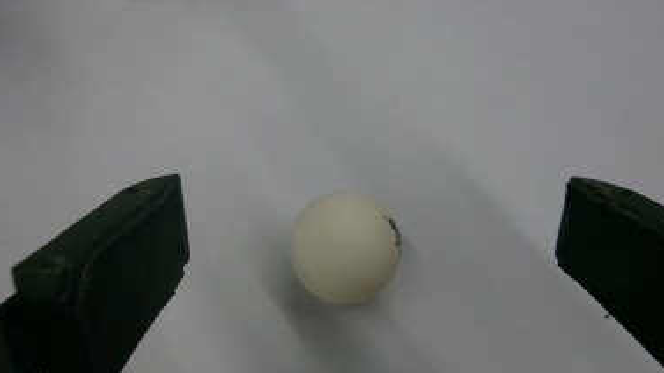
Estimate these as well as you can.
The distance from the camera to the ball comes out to 5in.
